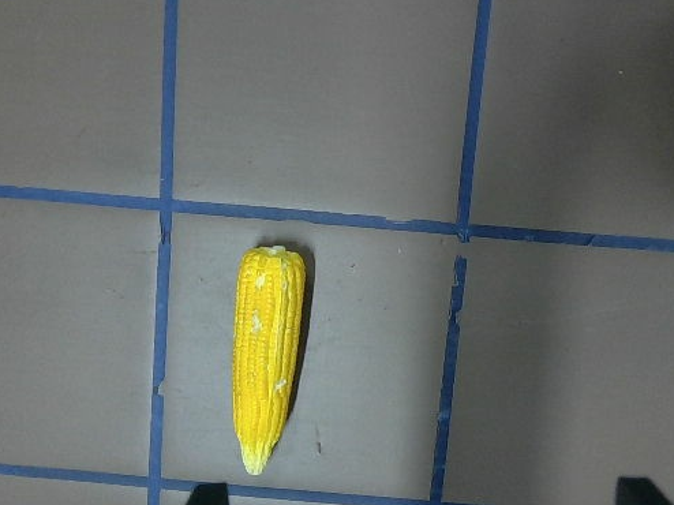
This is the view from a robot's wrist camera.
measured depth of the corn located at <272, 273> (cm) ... 45.6
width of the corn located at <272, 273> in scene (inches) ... 1.8
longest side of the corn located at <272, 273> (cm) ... 17.8
